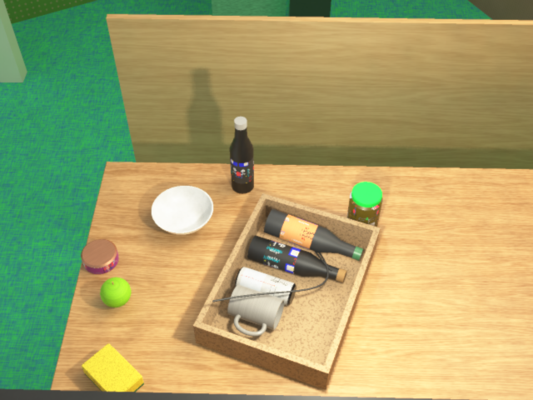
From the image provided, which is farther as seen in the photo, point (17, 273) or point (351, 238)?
point (17, 273)

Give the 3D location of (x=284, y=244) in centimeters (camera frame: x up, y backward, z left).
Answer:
(-10.5, -159.3, -4.2)

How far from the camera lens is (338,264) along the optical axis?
1620 millimetres

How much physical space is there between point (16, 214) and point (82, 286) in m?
1.441

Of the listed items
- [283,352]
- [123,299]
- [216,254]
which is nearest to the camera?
[283,352]

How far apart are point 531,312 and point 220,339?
0.711 m

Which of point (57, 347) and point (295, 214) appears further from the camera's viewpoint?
point (57, 347)

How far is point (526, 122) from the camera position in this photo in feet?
6.919

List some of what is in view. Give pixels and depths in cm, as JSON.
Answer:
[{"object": "sponge", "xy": [112, 372], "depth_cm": 140.1}]

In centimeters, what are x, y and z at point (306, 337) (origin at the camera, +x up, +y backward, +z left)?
(-30.4, -149.1, -8.7)

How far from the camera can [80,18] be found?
3.800 m

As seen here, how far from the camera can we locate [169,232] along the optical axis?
163.7 cm

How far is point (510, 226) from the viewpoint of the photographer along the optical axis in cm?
170.2

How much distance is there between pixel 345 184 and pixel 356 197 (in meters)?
0.191

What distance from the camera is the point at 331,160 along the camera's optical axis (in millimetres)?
2258

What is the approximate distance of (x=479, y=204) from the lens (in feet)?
5.737

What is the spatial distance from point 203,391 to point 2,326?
1398 millimetres

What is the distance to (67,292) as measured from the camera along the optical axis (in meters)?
2.617
